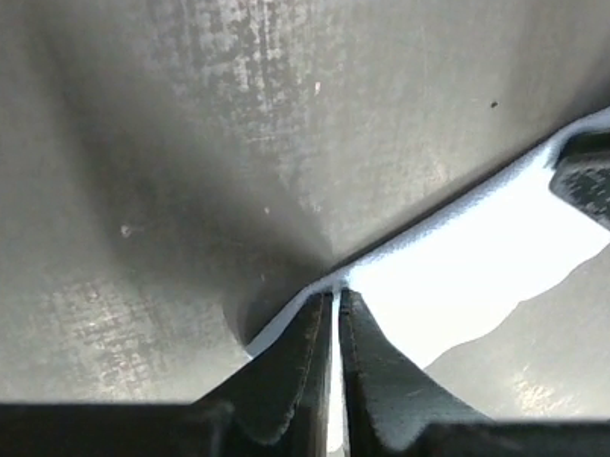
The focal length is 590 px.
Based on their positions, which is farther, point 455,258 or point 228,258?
point 455,258

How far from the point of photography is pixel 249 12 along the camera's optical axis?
95mm

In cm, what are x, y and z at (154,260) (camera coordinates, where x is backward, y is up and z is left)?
(-11.7, -0.6, 3.0)

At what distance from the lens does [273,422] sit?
71mm

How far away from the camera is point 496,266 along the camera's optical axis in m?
0.179

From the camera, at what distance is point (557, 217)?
17.8 cm

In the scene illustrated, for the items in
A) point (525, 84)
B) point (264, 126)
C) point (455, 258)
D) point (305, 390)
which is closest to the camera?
point (305, 390)

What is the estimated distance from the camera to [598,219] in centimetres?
15.3

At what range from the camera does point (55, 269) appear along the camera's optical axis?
0.108 metres

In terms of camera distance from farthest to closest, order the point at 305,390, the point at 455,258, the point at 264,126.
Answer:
1. the point at 455,258
2. the point at 264,126
3. the point at 305,390

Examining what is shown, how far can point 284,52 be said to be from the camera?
0.337ft

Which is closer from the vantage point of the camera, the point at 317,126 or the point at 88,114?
the point at 88,114

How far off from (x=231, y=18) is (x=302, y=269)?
6.3 centimetres

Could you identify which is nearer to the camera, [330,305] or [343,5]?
[343,5]

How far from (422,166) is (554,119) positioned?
0.041m

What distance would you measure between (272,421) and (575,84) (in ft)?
0.387

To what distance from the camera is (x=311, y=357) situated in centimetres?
10.1

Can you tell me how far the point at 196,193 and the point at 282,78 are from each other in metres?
0.027

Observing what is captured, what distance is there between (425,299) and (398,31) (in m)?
0.087

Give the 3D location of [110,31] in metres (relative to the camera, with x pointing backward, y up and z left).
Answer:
(-0.087, 0.029, 0.028)

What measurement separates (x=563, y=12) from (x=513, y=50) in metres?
0.014

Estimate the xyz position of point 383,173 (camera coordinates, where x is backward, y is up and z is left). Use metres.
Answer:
(-0.132, 0.012, -0.018)

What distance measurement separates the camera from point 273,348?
104mm
